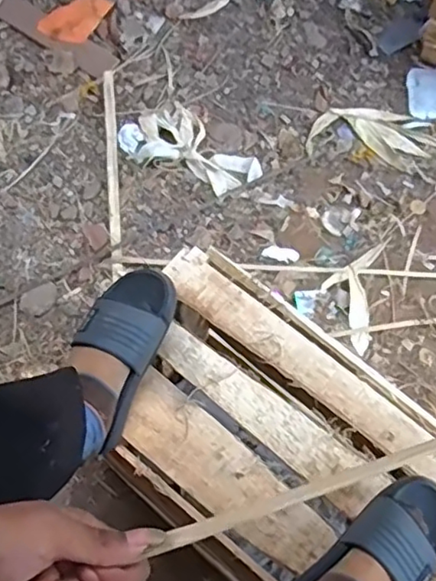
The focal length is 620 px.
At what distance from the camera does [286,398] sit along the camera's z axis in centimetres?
86.6

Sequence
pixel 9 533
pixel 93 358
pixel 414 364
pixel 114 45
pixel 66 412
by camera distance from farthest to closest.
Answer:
1. pixel 114 45
2. pixel 414 364
3. pixel 93 358
4. pixel 66 412
5. pixel 9 533

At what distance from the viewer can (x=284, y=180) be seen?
5.066 feet

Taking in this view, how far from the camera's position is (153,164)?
5.028ft

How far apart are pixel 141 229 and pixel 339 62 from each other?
2.521ft

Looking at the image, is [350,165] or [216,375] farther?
[350,165]

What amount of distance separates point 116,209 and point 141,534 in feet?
3.919

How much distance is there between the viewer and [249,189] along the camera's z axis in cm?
152.4

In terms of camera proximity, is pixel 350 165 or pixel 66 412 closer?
pixel 66 412

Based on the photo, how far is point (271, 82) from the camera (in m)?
1.685

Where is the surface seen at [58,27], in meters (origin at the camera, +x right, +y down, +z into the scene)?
(-0.443, -0.726, 1.711)

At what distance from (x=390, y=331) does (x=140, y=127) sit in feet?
2.597

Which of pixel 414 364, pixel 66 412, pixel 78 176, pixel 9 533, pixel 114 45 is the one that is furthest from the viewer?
pixel 114 45

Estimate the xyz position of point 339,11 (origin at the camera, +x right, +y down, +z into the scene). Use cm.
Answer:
(34.9, -80.7, 182.3)

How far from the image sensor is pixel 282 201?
1515mm

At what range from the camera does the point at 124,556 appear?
12.68 inches

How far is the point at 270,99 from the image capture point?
65.31 inches

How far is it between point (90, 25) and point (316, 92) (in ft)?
2.144

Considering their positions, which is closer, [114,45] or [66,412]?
[66,412]

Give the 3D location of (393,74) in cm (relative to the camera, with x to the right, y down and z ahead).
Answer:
(48.0, -59.2, 173.3)

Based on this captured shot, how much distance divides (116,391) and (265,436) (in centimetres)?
21.6

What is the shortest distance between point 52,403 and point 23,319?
0.759 metres

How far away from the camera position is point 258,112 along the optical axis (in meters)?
1.635
